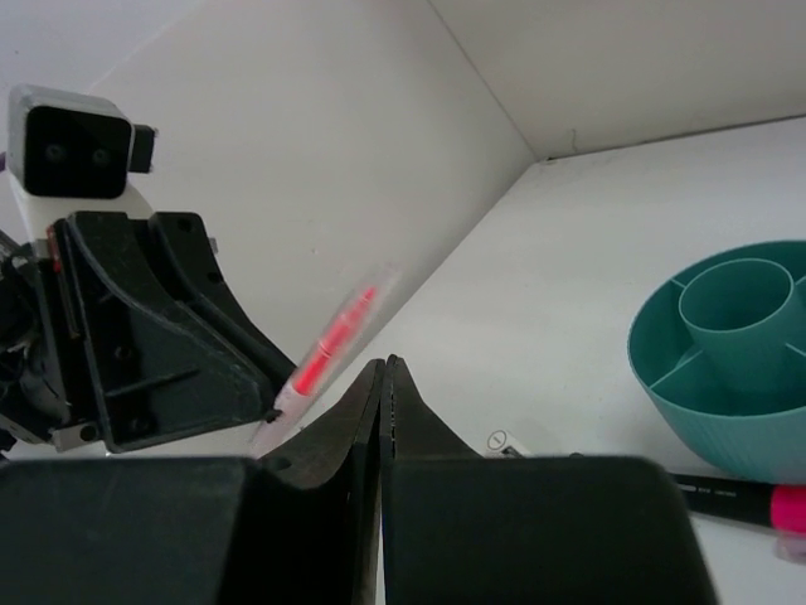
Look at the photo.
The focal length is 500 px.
Operator: What is the remaining forward travel for the fingers to reach the teal organizer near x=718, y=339? Report lengths in centimeters. Just the number.
Robot: 8.7
Operator: left/right distance from the fingertips to the teal organizer
Report lengths in centimeters. Just the number. Positive means right.
Robot: 18.8
